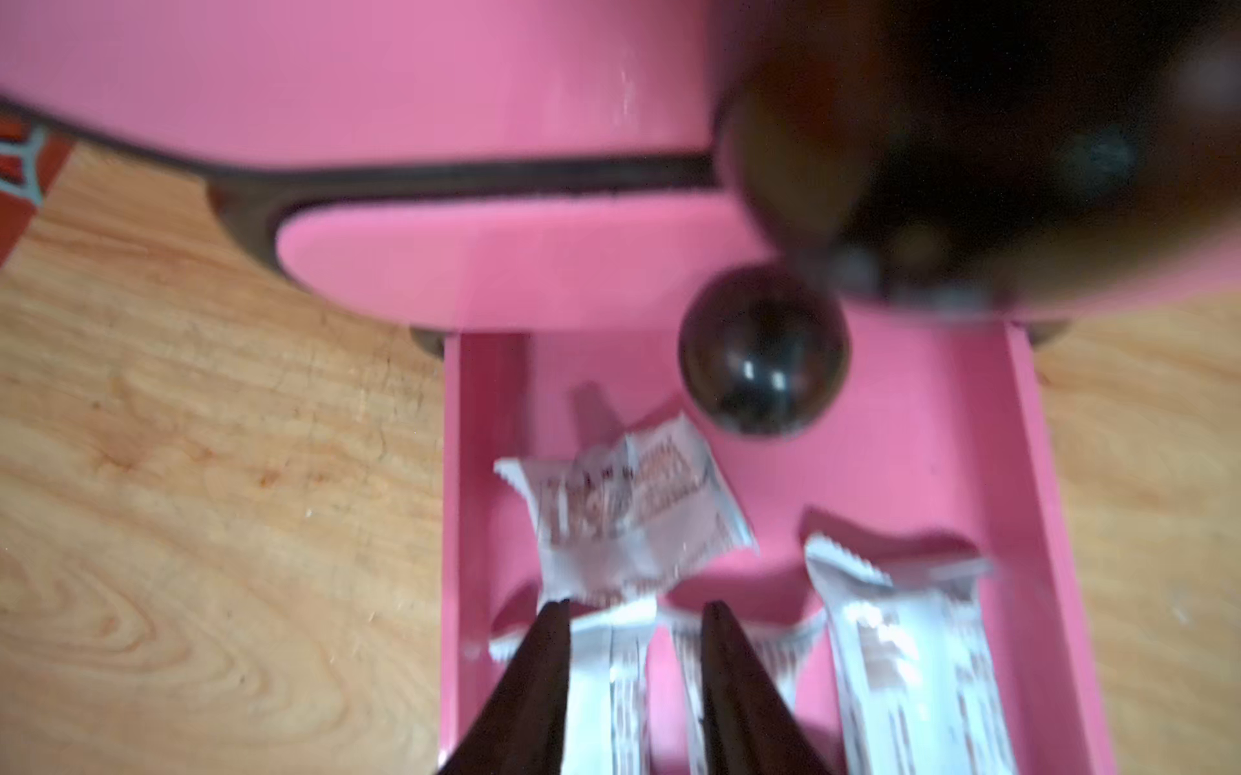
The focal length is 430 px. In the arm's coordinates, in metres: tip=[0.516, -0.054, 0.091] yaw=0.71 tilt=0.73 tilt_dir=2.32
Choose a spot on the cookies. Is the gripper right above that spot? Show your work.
Cookies: pixel (638, 522)
Where the gripper would land: (631, 582)
Offset right in the picture ≈ 0.003 m
Offset up in the picture ≈ 0.017 m
Picture right, in the arm's axes = (cos(yaw), sin(yaw)) = (cos(0.71), sin(0.71)) = (0.758, 0.652)
Picture up, in the arm's axes = (-sin(yaw), cos(yaw)) = (-0.652, 0.758)
Move = offset right * picture right + offset up * picture up = 0.003 * (0.758, 0.652) + 0.017 * (-0.652, 0.758) = (-0.009, 0.015) m
New position = tip + move = (0.516, -0.054) + (-0.009, 0.015) = (0.507, -0.039) m
Distance to move = sqrt((-0.009)^2 + 0.015^2) = 0.017 m
Lined up (within 0.02 m)? 0.017 < 0.02, so yes
